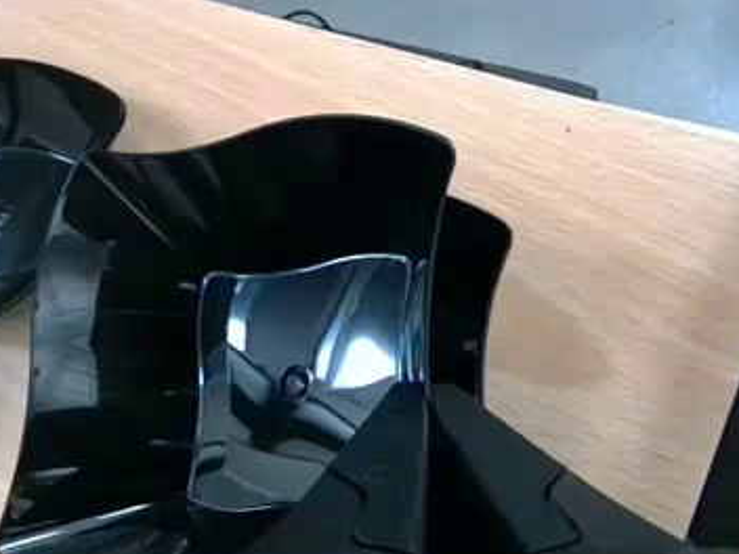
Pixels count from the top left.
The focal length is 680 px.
How far back from the lens is the spot at (137, 267)?
A) 15 cm B) 22 cm C) 33 cm
A
Depth of the spot at (355, 454) from the viewer?
A) 12 cm B) 8 cm
B
Can you measure the spot at (385, 437) to the spot at (210, 179)?
A) 5 cm B) 8 cm
B
Checking: how far is the spot at (198, 424) from my camera right now?
A) 14 cm B) 8 cm
A
Compute the depth of the spot at (511, 160) in camera coordinates.
A) 87 cm B) 40 cm C) 19 cm
C
Give me the depth of the spot at (410, 418).
A) 9 cm B) 18 cm
A
Could you estimate how far the spot at (210, 179) is from the camera?
A) 15 cm B) 7 cm
A
